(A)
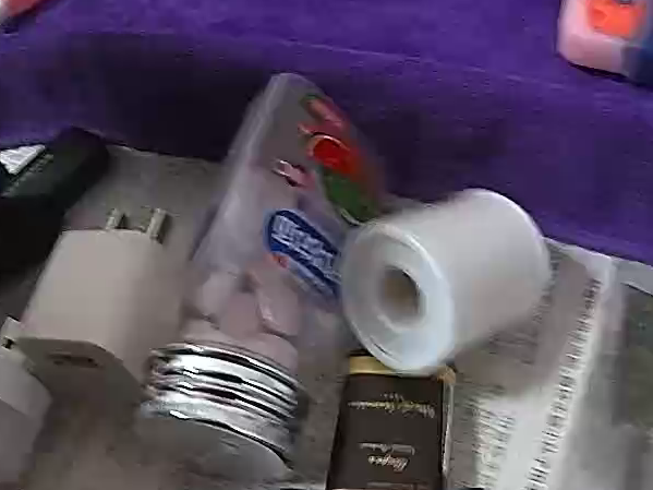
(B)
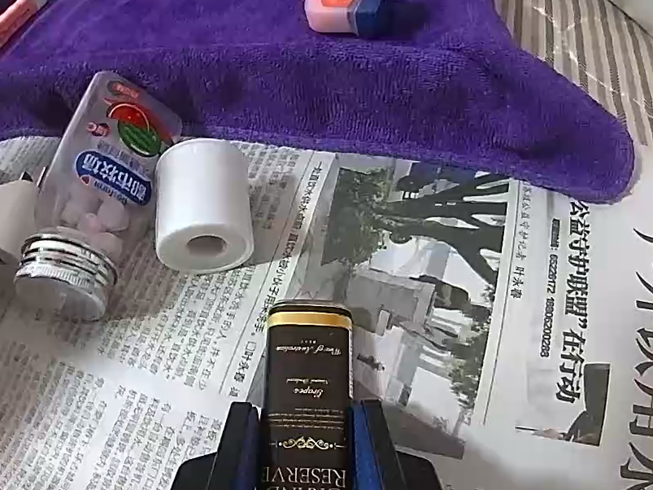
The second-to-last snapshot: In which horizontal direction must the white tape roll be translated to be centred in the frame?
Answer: left
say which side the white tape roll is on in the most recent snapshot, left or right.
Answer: left
